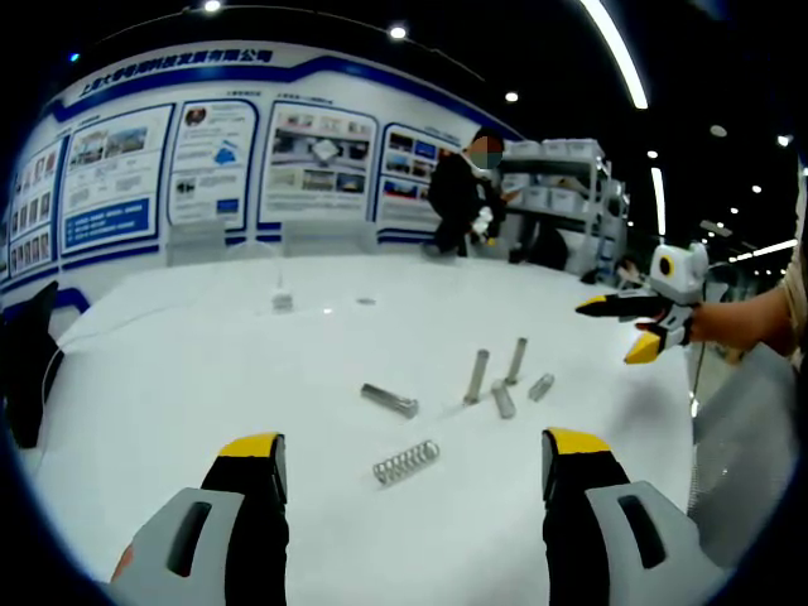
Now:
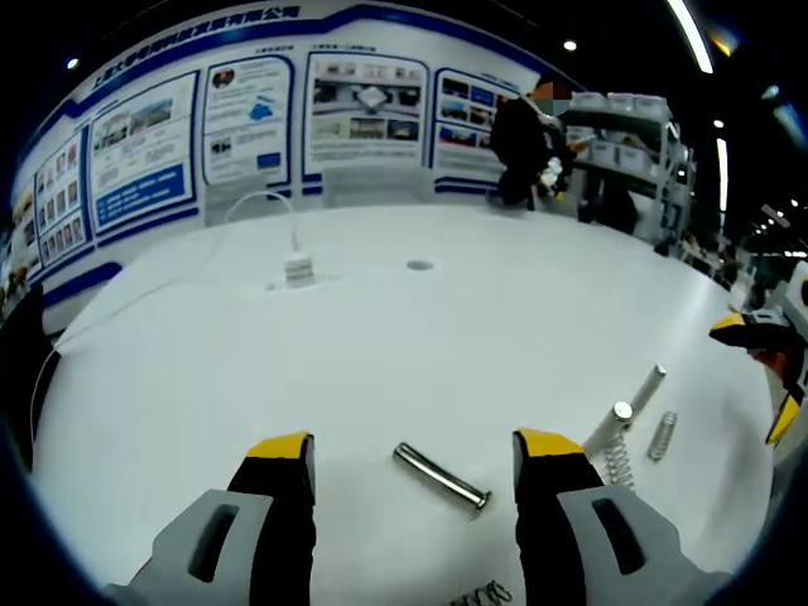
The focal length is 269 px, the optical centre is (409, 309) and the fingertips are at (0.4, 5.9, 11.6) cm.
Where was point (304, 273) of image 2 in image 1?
[285, 304]
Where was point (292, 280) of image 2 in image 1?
[274, 310]
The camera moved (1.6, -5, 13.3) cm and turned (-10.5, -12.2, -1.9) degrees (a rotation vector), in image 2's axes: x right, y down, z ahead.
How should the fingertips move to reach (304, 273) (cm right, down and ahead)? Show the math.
Match in image 1: (285, 304)
Lens distortion: too large to triangulate
Estimated depth ≈ 30.1 cm
Right of the camera ≈ -12.5 cm
Down from the camera ≈ -4.3 cm
From the fingertips = (right, down, depth) − fingertips = (-12.5, -4.3, 30.1) − (0.4, 5.9, 11.6) = (-12.9, -10.2, 18.5) cm
Between the fingers? no
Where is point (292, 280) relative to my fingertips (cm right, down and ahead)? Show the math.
Match in image 1: (274, 310)
Lens distortion: too large to triangulate
Estimated depth ≈ 29.8 cm
Right of the camera ≈ -14.1 cm
Down from the camera ≈ -3.4 cm
From the fingertips = (right, down, depth) − fingertips = (-14.1, -3.4, 29.8) − (0.4, 5.9, 11.6) = (-14.5, -9.3, 18.2) cm
Between the fingers? no
